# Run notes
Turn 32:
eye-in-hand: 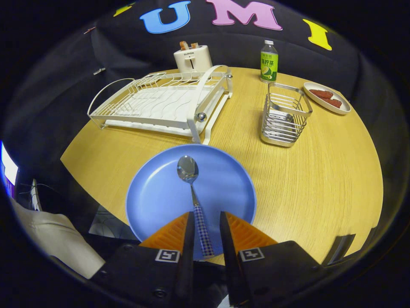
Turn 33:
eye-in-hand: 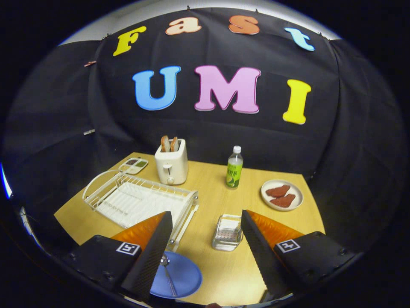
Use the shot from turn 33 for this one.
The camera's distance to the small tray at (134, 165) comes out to 29 in.
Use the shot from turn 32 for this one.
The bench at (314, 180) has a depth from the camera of 7 in.
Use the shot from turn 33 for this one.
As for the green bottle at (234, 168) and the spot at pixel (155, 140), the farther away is the spot at pixel (155, 140).
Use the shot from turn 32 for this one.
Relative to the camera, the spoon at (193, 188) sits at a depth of 8 in.
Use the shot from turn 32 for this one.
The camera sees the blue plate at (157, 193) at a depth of 8 in.
